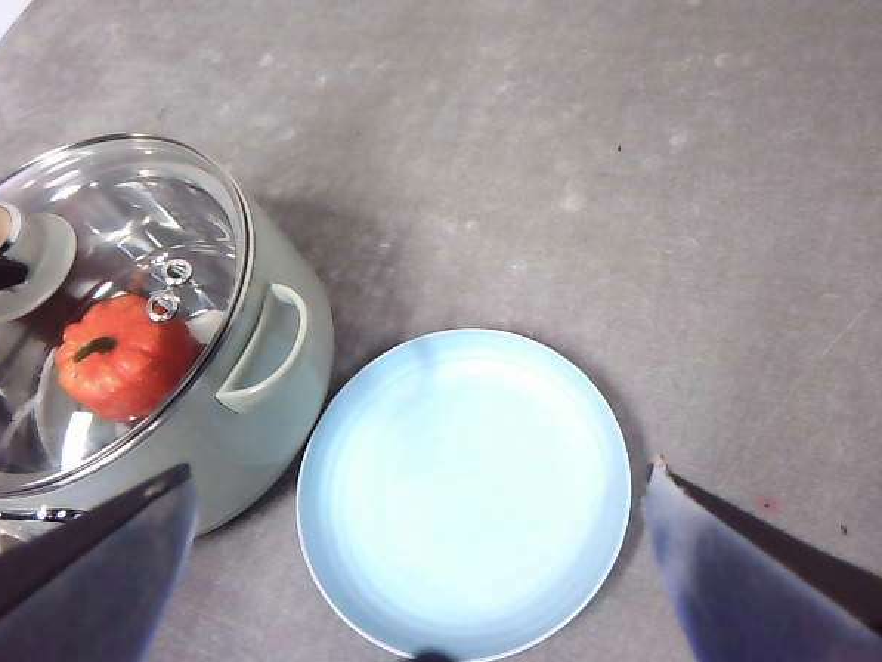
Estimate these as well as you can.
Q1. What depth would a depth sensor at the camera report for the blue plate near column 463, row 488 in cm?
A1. 41.0 centimeters

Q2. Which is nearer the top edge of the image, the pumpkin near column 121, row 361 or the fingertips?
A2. the pumpkin near column 121, row 361

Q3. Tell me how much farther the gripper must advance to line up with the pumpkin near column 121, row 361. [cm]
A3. 25.3 centimeters

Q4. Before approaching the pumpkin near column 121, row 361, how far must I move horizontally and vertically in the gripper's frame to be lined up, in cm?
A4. left by 17.7 centimeters, down by 7.6 centimeters

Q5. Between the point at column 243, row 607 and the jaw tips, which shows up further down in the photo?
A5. the point at column 243, row 607

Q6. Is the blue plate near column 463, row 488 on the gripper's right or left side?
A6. right

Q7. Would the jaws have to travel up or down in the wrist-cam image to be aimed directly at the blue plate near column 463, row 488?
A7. down

